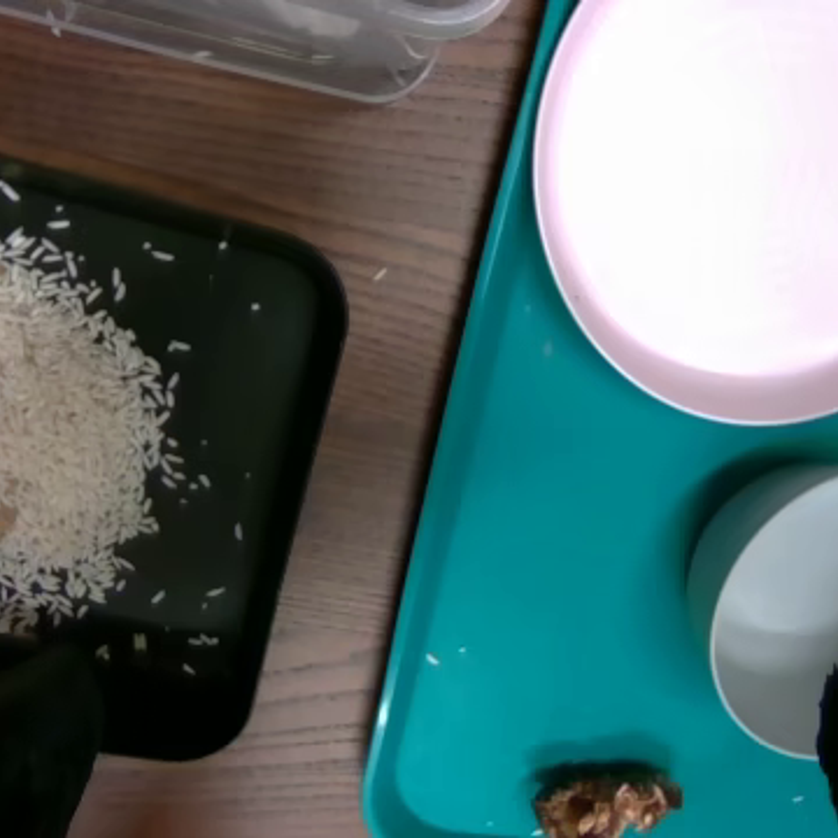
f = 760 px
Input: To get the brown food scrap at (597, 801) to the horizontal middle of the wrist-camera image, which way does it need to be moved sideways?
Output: left
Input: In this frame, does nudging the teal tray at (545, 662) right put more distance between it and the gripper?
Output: yes
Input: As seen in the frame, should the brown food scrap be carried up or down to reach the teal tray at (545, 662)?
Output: up
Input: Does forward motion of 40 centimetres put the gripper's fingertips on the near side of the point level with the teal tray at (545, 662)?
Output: no
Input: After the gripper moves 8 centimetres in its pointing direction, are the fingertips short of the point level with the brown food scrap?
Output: yes
